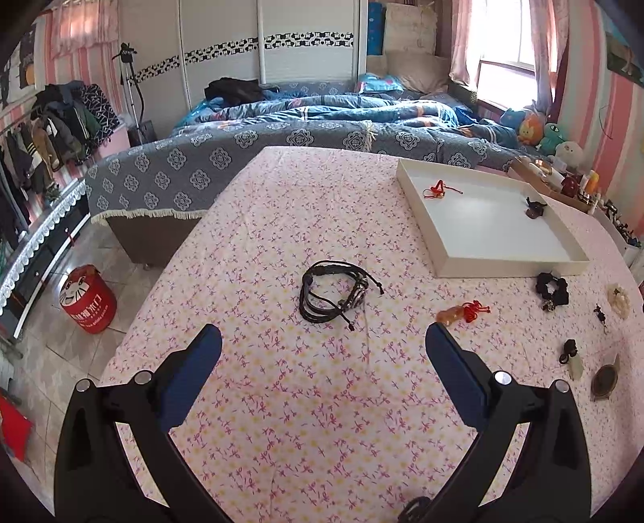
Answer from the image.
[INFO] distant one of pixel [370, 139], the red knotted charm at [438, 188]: pixel [370, 139]
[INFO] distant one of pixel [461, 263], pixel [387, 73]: pixel [387, 73]
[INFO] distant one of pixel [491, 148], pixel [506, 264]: pixel [491, 148]
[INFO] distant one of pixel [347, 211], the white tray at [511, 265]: pixel [347, 211]
